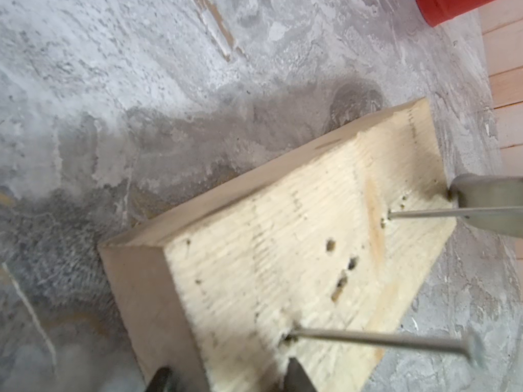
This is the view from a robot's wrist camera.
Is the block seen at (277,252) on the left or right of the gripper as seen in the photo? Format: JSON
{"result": "right"}
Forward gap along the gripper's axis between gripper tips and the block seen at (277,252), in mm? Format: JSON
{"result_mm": 18}
